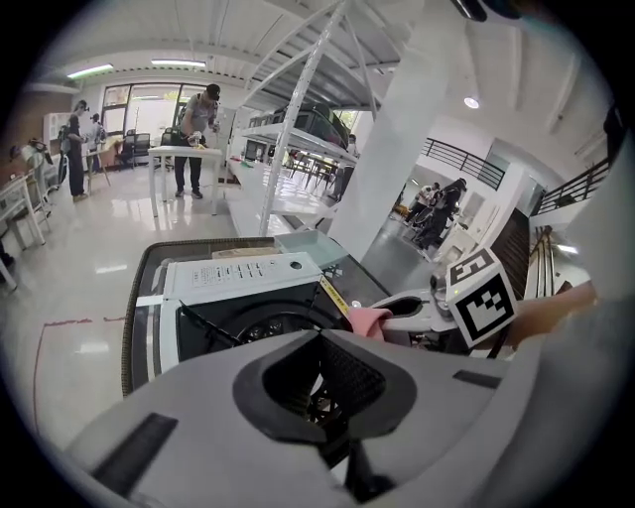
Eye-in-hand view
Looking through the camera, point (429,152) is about 4.38 metres away.
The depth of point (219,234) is 1.43 metres.
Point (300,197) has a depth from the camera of 1.15 metres.
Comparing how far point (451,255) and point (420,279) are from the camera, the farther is point (451,255).
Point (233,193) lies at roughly 2.08 metres from the camera.
